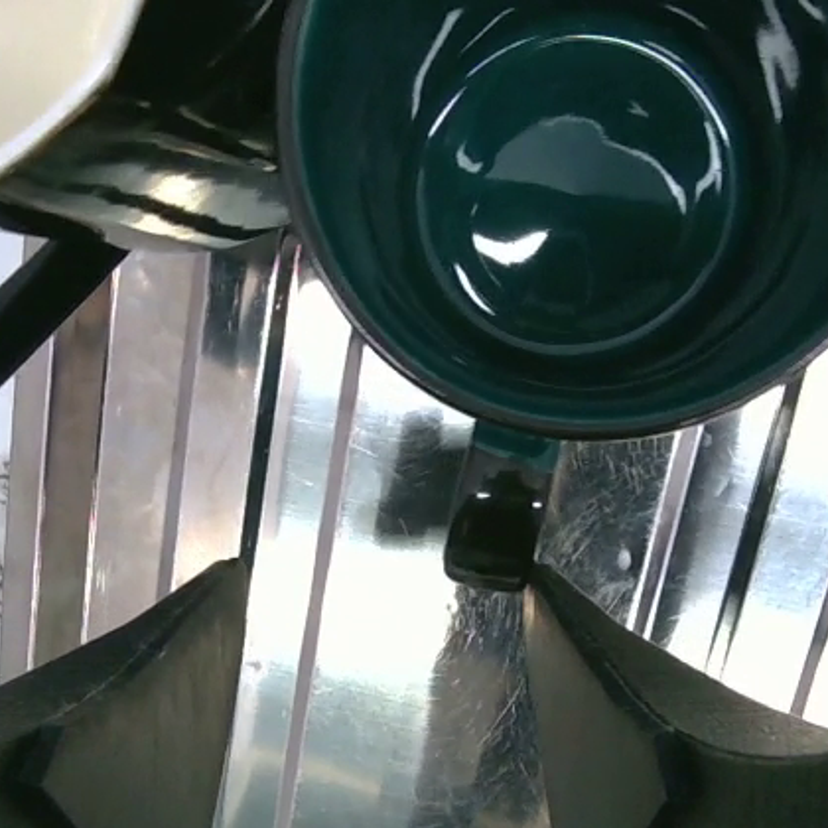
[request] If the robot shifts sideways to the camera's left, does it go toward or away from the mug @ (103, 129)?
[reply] toward
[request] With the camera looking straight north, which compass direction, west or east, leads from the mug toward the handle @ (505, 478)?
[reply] east
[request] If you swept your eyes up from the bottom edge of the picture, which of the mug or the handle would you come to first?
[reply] the handle
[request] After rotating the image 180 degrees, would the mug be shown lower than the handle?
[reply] yes
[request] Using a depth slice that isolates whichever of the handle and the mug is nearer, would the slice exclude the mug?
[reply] no
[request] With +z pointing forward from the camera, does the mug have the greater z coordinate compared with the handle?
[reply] no
